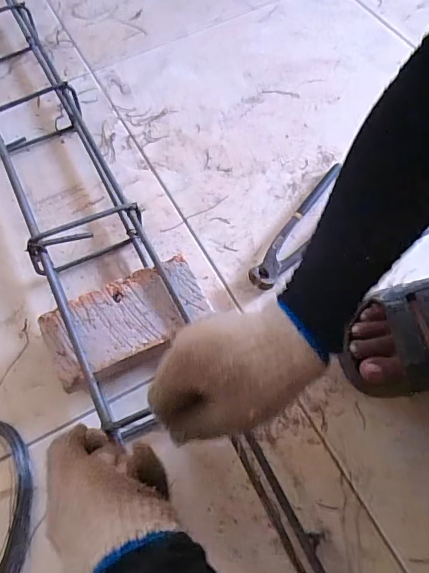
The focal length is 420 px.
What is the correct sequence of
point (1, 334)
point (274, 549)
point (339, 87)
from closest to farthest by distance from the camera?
point (274, 549)
point (1, 334)
point (339, 87)

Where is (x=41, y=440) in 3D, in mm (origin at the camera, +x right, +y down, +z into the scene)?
(-192, 167, 463)

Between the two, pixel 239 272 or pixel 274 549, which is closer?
pixel 274 549

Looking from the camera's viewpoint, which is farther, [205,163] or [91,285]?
[205,163]

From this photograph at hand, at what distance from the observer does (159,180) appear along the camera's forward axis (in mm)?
600

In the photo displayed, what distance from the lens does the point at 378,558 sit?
45.3 centimetres

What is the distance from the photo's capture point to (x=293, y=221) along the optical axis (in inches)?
22.77

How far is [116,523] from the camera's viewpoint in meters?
0.259

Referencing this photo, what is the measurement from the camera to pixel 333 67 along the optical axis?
0.720m

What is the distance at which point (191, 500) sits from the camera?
0.461 metres

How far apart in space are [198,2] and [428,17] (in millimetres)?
416

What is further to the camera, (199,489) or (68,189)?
(68,189)

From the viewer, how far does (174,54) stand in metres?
0.702

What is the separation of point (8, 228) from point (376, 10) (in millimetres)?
765

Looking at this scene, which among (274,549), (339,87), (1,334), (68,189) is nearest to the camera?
(274,549)

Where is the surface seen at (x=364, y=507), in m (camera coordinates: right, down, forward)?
(0.144, 0.215, 0.472)

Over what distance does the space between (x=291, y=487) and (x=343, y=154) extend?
0.445 m

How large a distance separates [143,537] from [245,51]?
0.725 m

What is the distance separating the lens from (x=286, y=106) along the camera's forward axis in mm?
679

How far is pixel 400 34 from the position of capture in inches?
29.38

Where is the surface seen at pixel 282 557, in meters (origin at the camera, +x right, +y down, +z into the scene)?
(0.061, 0.256, 0.449)

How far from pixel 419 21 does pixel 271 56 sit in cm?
28.0

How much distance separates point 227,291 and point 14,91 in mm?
493
